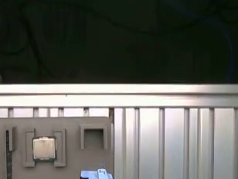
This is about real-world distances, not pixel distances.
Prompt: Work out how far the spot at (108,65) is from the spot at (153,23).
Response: 0.9 ft

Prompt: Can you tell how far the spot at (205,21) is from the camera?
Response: 4.7 ft

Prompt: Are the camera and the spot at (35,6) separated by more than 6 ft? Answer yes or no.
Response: no

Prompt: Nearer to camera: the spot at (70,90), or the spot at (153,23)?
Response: the spot at (70,90)

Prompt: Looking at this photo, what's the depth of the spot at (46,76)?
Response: 4.3 ft

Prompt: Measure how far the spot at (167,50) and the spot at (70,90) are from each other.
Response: 3.2 ft

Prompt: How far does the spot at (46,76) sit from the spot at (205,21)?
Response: 2.4 ft

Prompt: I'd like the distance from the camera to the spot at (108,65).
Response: 4.4 ft

